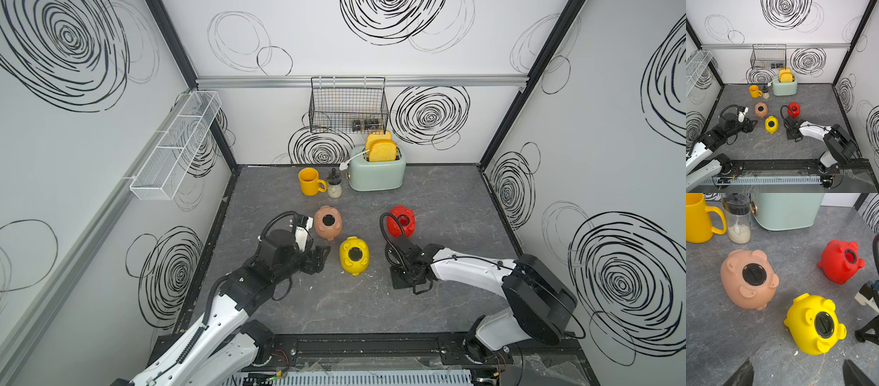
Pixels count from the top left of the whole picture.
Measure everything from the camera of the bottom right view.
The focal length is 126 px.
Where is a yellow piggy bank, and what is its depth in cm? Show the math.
Pixel: (799, 334)
Edges: (792, 336), (834, 311)
Size in the image = √((834 - 792)² + (336 - 311)²) = 49 px
True size ≈ 9.5 cm
Depth = focal length × true size / size in the image = 126 × 9.5 / 49 = 24.4 cm
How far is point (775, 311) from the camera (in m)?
0.32
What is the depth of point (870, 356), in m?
0.34
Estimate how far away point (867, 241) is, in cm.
60.6
